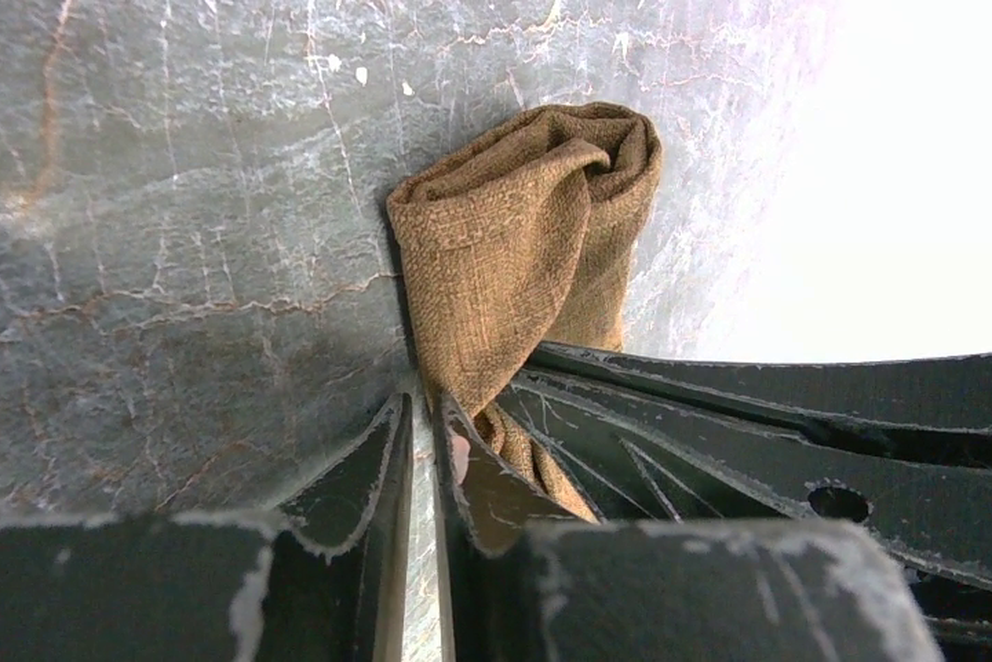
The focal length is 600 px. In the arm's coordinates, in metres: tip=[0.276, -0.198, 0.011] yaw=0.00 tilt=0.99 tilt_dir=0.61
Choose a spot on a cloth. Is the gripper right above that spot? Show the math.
Cloth: pixel (517, 221)
Where the gripper would land: (401, 400)
Error right in the image ≈ 0.013 m
Error up in the image ≈ 0.047 m
Image right, in the arm's axes = (cos(yaw), sin(yaw)) = (cos(0.00), sin(0.00)) = (1.000, 0.000)
Image up, in the arm's axes = (-sin(yaw), cos(yaw)) = (0.000, 1.000)
Move = error right * image right + error up * image up = 0.013 * (1.000, 0.000) + 0.047 * (0.000, 1.000) = (0.013, 0.047) m
New position = tip + move = (0.276, -0.198) + (0.013, 0.047) = (0.289, -0.151) m
Distance to move = sqrt(0.013^2 + 0.047^2) = 0.049 m
Lined up (within 0.02 m)? 0.049 >= 0.02, so no
